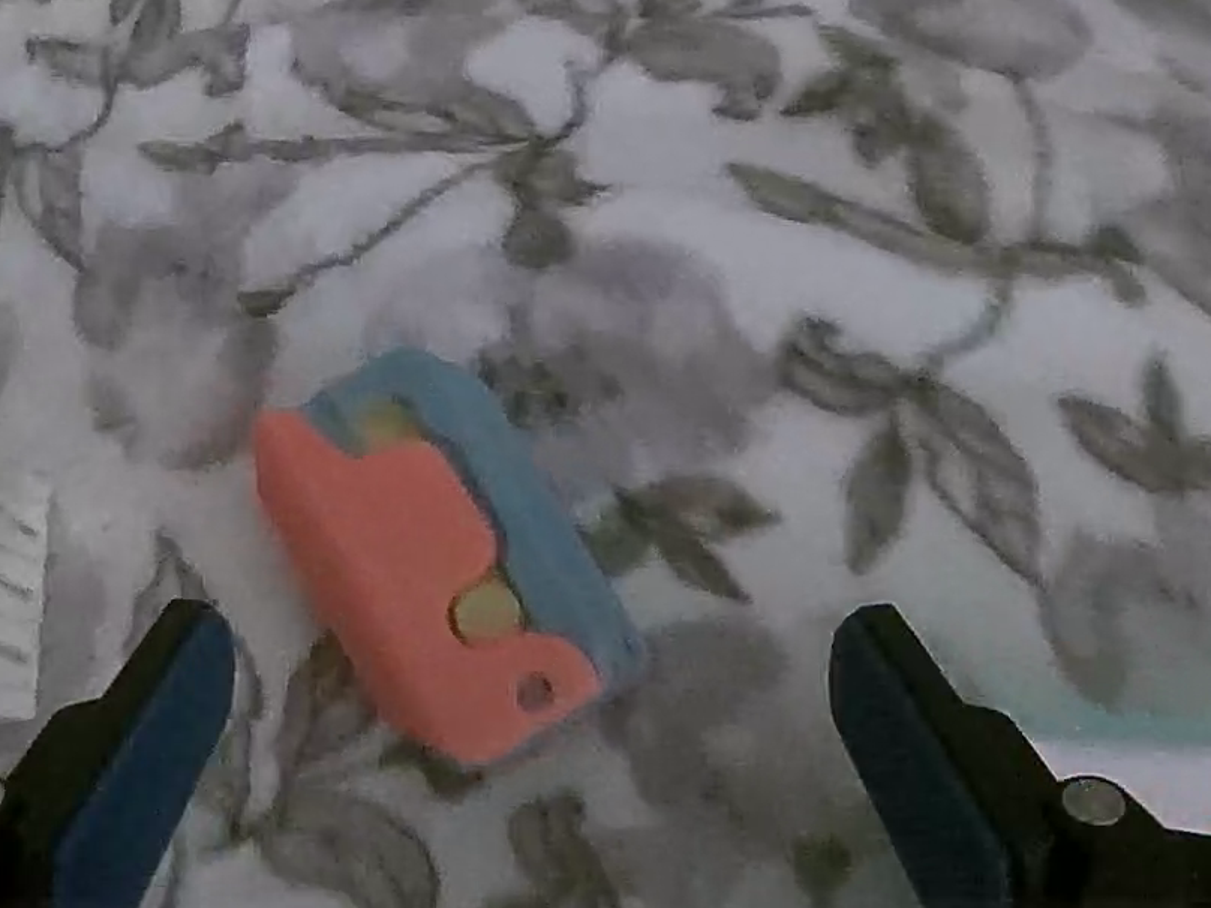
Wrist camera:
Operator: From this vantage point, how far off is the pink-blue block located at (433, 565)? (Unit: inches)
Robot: Somewhere near 5.7in.
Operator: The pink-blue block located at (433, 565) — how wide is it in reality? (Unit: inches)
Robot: Around 1.8in, I'd say.
